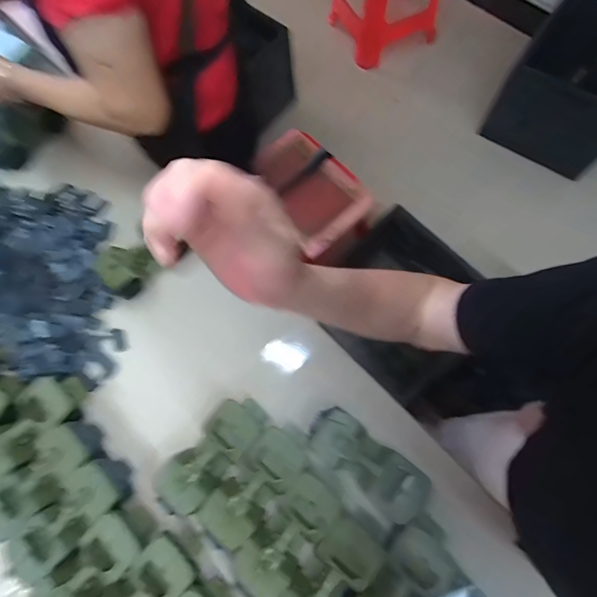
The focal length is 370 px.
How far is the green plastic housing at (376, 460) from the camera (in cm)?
55.9
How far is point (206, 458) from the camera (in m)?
0.55
